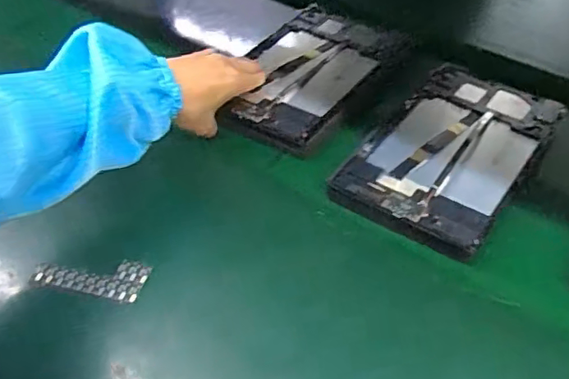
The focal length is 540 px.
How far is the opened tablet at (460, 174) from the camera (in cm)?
53.8
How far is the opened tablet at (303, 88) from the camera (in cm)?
61.0
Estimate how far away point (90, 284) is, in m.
0.466
